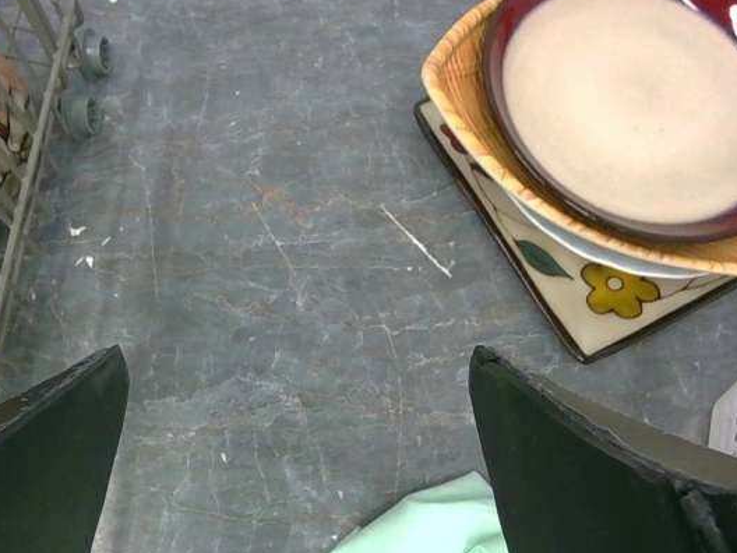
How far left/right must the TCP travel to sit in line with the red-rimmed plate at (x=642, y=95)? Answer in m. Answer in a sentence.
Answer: Relative to the jaws, the side-to-side position of the red-rimmed plate at (x=642, y=95) is 0.209m to the right.
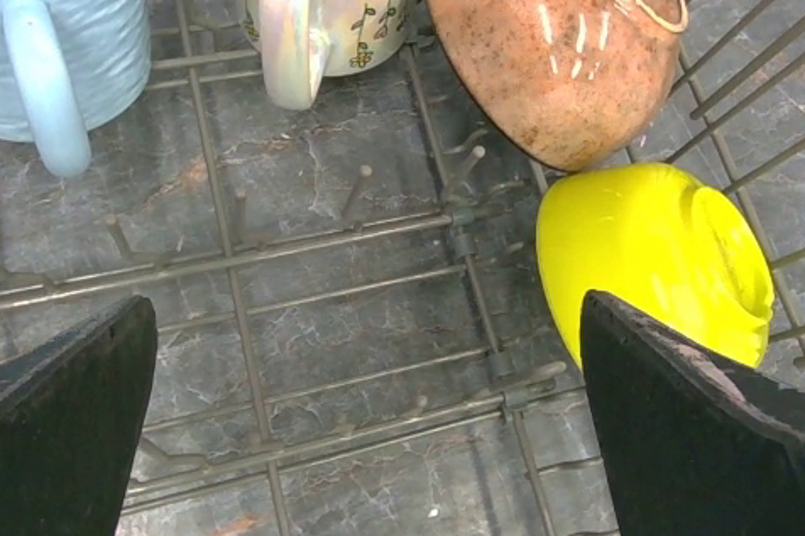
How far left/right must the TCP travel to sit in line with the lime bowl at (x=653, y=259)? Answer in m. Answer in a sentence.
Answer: Relative to the jaws, the side-to-side position of the lime bowl is 0.104m to the right.
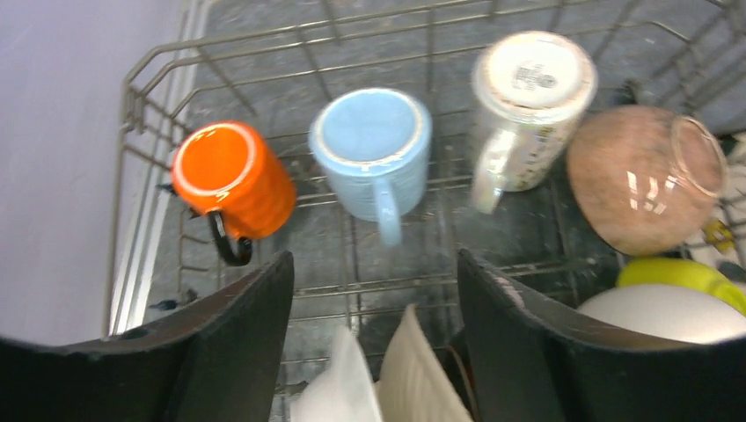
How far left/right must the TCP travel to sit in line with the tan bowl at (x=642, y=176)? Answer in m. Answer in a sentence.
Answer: Relative to the jaws, the side-to-side position of the tan bowl at (x=642, y=176) is 0.193m to the right.
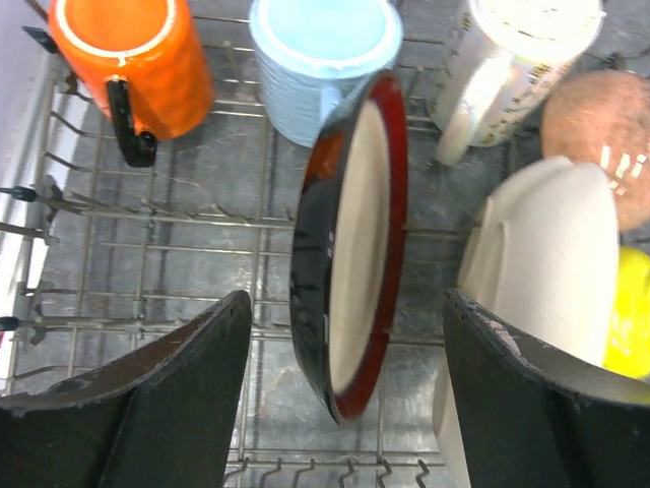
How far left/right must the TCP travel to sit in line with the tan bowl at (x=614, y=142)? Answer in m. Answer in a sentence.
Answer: Relative to the jaws, the side-to-side position of the tan bowl at (x=614, y=142) is 0.176m to the right.
